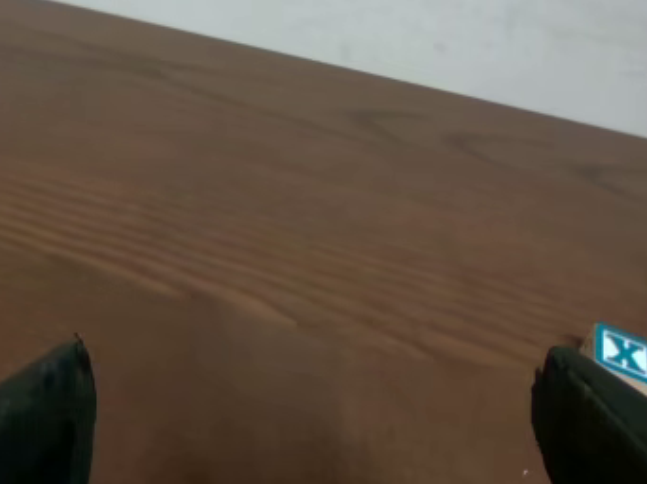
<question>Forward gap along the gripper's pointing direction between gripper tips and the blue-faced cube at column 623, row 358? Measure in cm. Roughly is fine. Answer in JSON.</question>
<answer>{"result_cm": 15}</answer>
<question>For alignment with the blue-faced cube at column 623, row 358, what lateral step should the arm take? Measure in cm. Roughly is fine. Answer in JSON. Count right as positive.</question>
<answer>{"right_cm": 15}</answer>
